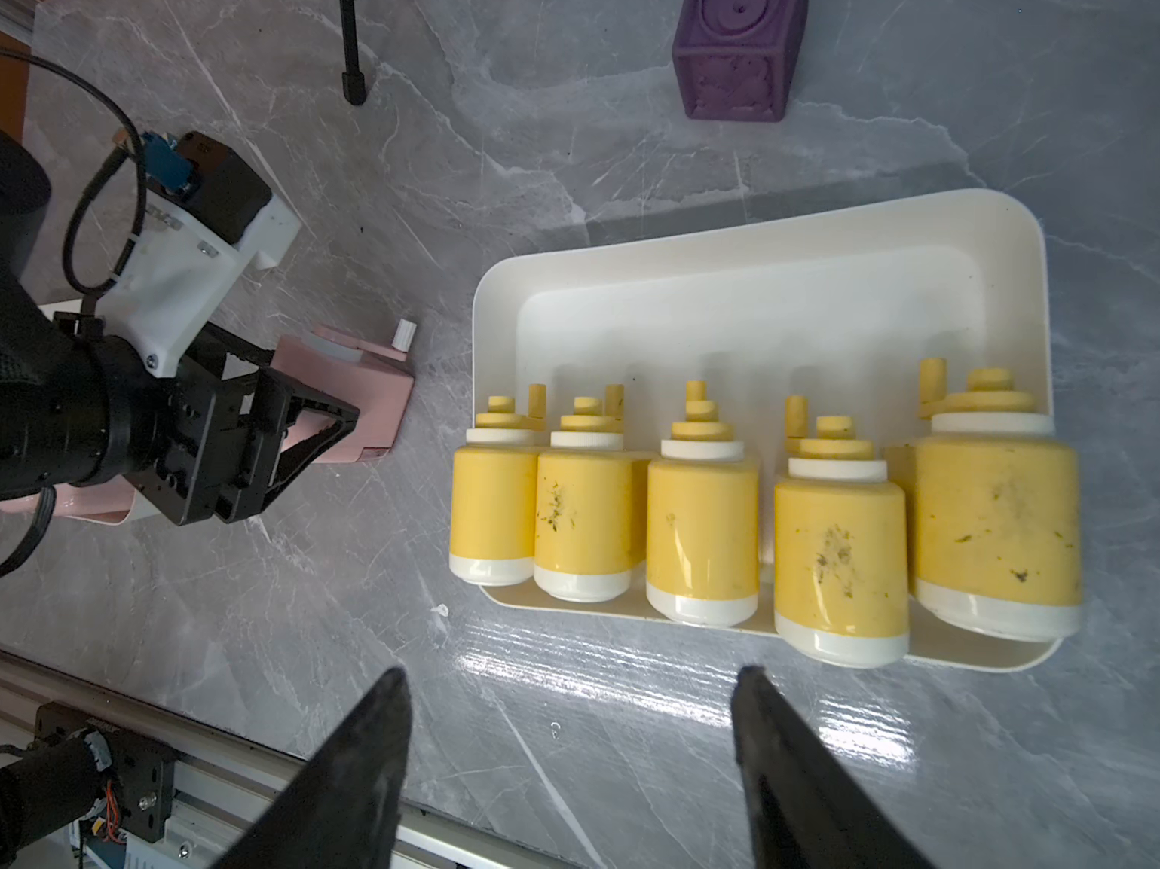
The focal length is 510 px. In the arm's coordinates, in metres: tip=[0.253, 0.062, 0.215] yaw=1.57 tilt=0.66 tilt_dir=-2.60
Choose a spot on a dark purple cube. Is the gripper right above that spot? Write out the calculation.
Dark purple cube: at (736, 44)
Spot straight below the gripper: (683, 571)
Error right in the image ≈ 0.022 m
Error up in the image ≈ 0.228 m
Image right, in the arm's axes = (cos(yaw), sin(yaw)) = (cos(1.57), sin(1.57)) = (0.001, 1.000)
Image up, in the arm's axes = (-sin(yaw), cos(yaw)) = (-1.000, 0.001)
Move = error right × image right + error up × image up = 0.022 × (0.001, 1.000) + 0.228 × (-1.000, 0.001) = (-0.228, 0.022) m
Goal = tip + move = (0.253, 0.062) + (-0.228, 0.022) = (0.025, 0.084) m
Distance to move = √((-0.228)² + 0.022²) = 0.229 m
Lined up (within 0.02 m)? 0.229 ≥ 0.02, so no
